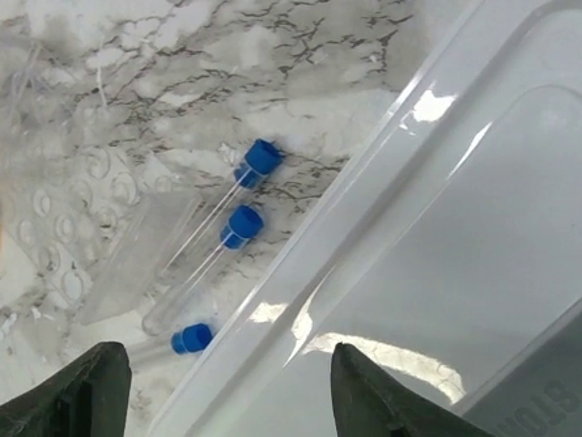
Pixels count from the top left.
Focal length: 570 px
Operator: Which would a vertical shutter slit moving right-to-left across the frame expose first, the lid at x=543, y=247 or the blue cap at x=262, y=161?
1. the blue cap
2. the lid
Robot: 2. the lid
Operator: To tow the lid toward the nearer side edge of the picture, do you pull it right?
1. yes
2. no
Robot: 1. yes
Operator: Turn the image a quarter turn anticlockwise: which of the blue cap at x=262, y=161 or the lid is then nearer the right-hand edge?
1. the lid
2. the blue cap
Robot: 1. the lid
